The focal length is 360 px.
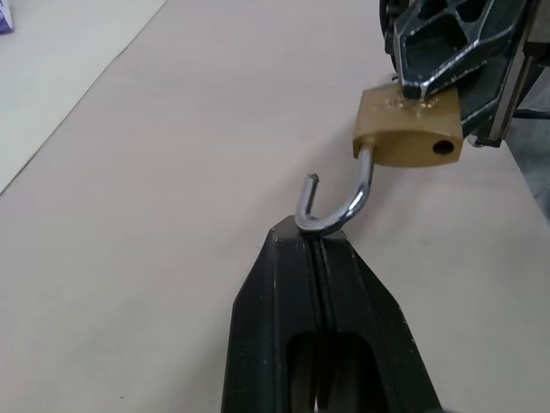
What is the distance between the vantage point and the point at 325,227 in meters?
0.080

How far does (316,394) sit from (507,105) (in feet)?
0.342

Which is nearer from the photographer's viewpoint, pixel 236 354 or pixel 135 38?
pixel 236 354

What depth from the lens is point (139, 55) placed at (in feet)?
1.242

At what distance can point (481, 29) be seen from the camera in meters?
0.087

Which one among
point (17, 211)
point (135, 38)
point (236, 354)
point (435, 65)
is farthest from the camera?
point (135, 38)

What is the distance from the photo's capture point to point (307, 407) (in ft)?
0.216

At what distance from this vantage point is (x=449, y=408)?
15.9 centimetres

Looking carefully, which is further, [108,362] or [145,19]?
[145,19]

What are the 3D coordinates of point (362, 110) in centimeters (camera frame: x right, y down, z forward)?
(2.4, -2.7, 10.1)

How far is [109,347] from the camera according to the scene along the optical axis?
169 millimetres

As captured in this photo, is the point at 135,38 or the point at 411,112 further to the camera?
the point at 135,38

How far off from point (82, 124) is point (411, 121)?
0.941ft

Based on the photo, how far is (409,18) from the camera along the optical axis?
0.100 metres

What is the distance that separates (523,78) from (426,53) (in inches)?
1.40

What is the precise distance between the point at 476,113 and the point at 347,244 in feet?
0.209

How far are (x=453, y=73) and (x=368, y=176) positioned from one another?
34 millimetres

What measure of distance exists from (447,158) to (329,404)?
0.215ft

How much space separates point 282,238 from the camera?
0.078 metres

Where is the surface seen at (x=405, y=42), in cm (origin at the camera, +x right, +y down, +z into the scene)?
(3.5, -4.5, 9.7)

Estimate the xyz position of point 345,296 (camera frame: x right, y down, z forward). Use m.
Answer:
(0.013, 0.016, 0.066)

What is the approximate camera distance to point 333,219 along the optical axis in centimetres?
8.1

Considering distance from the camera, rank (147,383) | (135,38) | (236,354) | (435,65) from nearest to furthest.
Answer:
1. (236,354)
2. (435,65)
3. (147,383)
4. (135,38)
